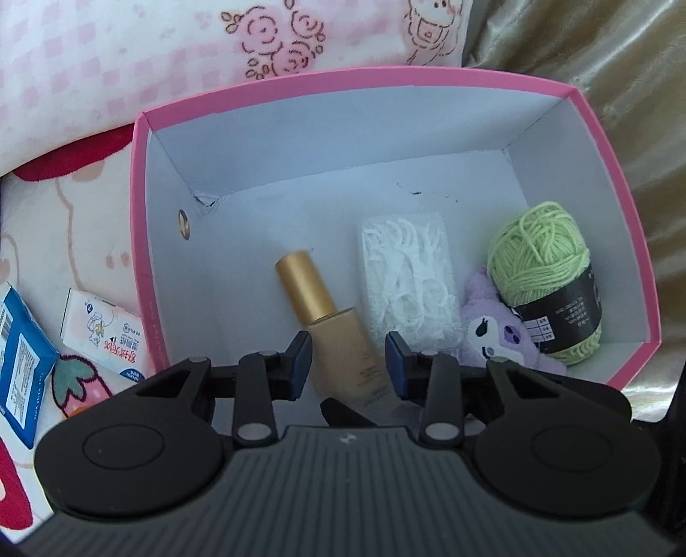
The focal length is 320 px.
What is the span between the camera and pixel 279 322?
0.682 ft

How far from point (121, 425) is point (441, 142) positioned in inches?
10.05

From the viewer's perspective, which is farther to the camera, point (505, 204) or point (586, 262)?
point (505, 204)

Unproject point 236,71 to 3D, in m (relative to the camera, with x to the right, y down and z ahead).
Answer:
(-0.086, -0.151, 0.208)

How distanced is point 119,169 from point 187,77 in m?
0.091

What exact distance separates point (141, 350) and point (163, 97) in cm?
18.9

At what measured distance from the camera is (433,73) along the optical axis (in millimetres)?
144

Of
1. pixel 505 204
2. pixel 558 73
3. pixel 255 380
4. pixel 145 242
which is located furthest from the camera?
pixel 558 73

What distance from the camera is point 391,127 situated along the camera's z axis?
0.623 feet

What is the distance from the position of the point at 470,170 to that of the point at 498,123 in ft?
0.177

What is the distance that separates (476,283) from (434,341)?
0.060m

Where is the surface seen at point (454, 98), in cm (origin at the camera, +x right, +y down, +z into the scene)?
(6.6, -10.1, 16.9)

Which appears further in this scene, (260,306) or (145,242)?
(260,306)

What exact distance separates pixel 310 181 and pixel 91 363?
0.727ft

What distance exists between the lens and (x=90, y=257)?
188 millimetres

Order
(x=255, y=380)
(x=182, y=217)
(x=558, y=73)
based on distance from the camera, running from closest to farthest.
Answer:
(x=255, y=380), (x=182, y=217), (x=558, y=73)

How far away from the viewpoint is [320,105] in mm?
149

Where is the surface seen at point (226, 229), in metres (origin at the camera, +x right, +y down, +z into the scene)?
(-0.084, -0.024, 0.213)

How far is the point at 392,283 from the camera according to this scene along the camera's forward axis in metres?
0.201

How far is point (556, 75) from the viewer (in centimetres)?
34.0

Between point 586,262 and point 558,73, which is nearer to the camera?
point 586,262

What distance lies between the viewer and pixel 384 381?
15.1 centimetres

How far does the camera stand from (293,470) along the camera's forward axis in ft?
0.165
